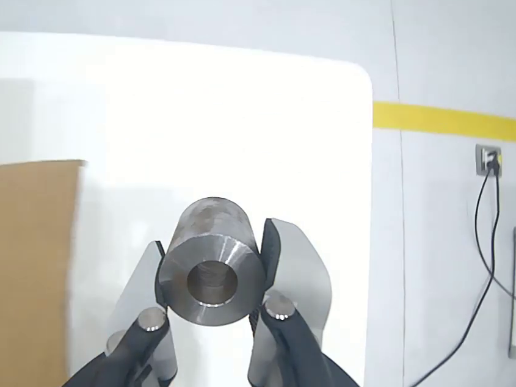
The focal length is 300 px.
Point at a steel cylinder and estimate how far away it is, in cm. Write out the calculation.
Position in the image: (212, 274)
Edges: (158, 277), (257, 249)
Span in the image = sqrt((257 - 158)^2 + (277 - 249)^2) = 103 px
Actual span: about 3.8 cm
Depth = focal length * actual span / span in the image = 300 * 3.8 / 103 = 11.1 cm
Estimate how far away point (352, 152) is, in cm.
36.3
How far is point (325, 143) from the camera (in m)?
0.359
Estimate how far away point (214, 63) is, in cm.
34.7
